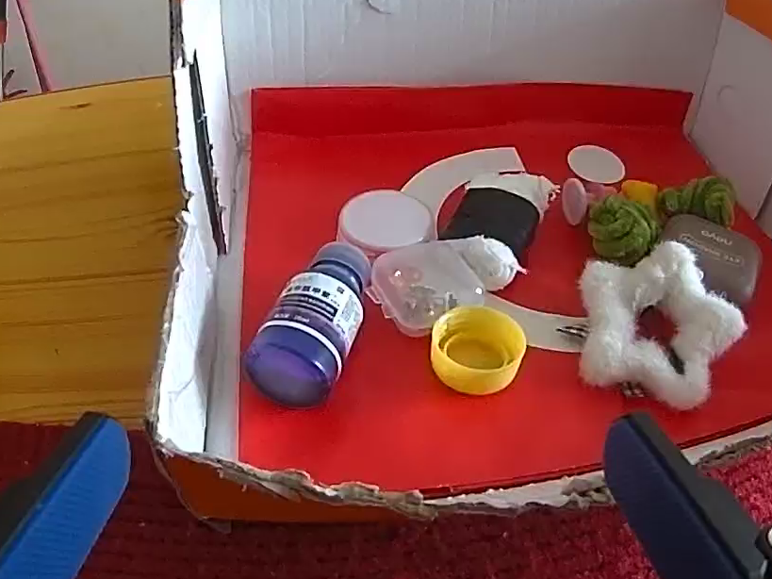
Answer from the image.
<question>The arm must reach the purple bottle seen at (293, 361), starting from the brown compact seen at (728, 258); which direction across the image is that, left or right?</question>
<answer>left</answer>
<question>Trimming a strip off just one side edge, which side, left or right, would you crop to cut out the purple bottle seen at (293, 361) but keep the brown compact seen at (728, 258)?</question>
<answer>left</answer>
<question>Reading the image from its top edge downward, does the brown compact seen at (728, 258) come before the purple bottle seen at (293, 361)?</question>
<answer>yes</answer>
